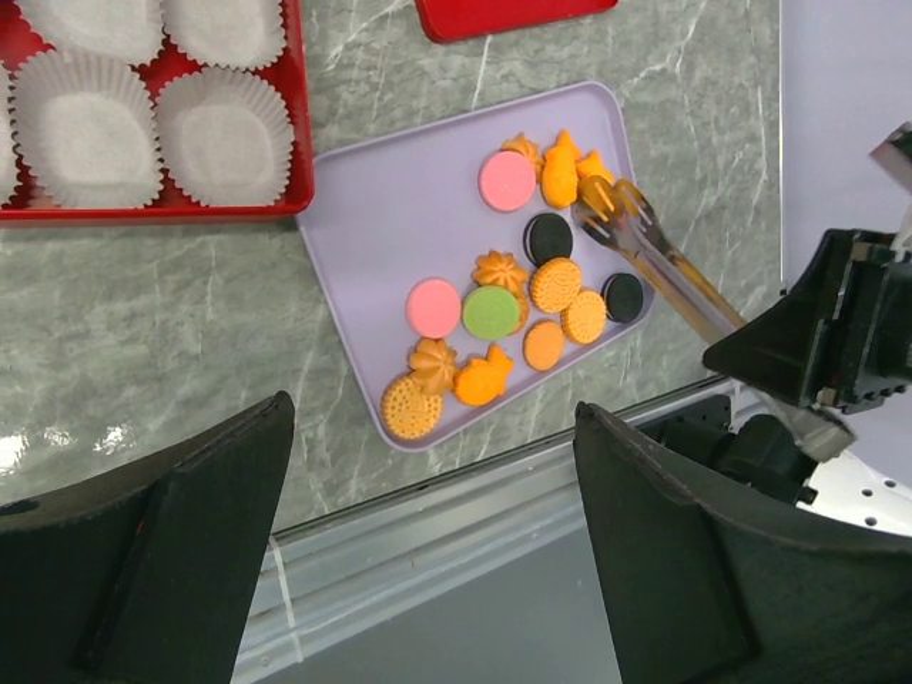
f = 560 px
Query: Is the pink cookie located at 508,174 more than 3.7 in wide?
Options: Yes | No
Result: No
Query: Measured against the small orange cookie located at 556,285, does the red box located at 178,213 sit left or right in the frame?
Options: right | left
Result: left
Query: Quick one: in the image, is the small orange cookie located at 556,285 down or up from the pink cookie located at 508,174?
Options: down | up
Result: down
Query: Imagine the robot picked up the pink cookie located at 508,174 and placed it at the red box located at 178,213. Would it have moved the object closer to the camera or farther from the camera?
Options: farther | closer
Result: closer
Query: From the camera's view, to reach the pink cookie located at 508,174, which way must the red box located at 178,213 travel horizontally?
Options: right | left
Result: right
